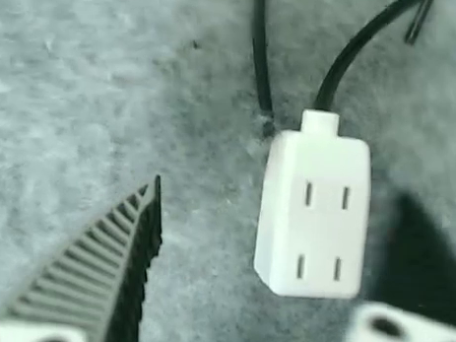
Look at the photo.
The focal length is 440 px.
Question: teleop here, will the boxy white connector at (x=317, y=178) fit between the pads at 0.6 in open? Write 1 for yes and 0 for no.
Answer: 0

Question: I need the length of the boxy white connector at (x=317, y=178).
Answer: around 2.2 in

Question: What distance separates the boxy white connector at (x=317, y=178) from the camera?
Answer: around 5.1 in

